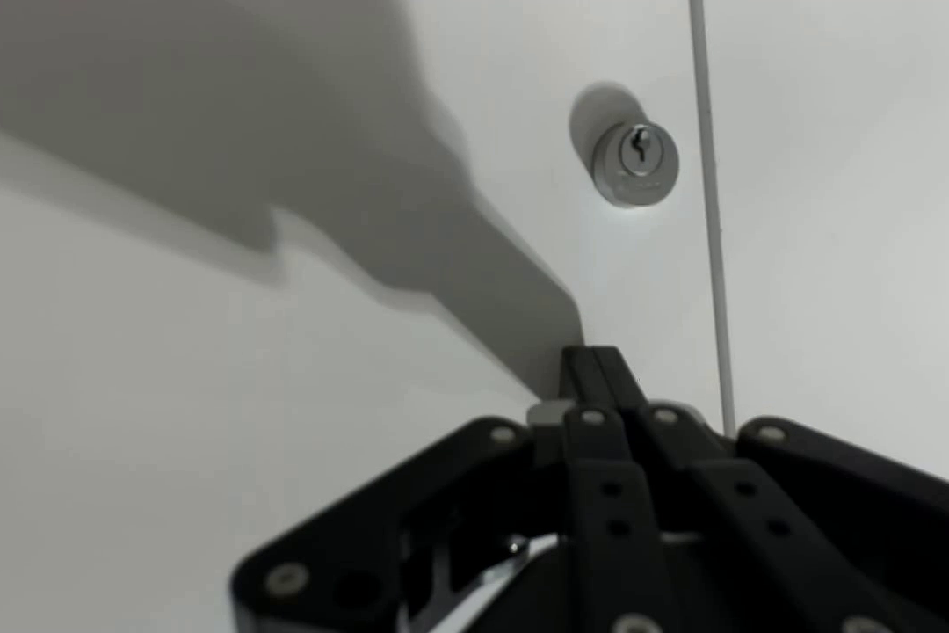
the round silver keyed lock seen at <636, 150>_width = 2.3 centimeters
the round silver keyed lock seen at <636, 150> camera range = 17.5 centimeters
